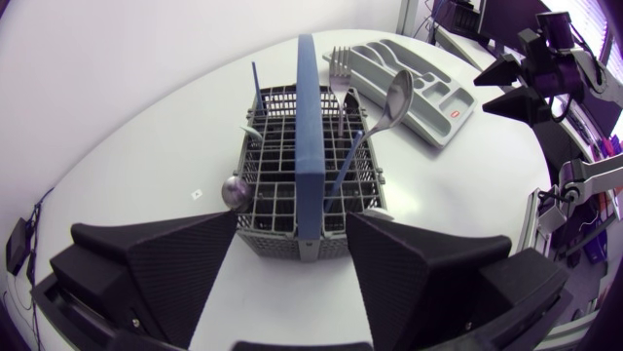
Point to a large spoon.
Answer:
[395, 93]

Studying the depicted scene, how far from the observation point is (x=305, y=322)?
0.23 m

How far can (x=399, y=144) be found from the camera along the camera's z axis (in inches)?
15.80

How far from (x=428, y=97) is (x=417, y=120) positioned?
0.16 m

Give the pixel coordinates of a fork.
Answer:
(339, 63)

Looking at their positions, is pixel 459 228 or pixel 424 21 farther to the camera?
pixel 424 21

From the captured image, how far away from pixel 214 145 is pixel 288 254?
10.25 inches

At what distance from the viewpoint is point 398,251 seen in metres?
0.05

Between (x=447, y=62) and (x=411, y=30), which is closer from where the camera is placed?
(x=447, y=62)

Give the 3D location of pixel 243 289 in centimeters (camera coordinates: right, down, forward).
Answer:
(-7.9, 17.5, 25.4)

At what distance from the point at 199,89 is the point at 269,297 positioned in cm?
53.2

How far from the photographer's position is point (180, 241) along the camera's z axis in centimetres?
5.9

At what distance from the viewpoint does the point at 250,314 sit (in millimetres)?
232

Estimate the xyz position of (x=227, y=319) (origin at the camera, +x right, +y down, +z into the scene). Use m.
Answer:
(-0.100, 0.213, 0.225)

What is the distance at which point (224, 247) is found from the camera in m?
0.09

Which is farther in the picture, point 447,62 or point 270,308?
point 447,62

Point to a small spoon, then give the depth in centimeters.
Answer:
(234, 190), 21.1 centimeters

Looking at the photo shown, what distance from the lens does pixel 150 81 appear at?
48.3cm

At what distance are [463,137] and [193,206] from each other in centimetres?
57.7

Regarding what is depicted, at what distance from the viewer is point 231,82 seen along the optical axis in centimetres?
54.8
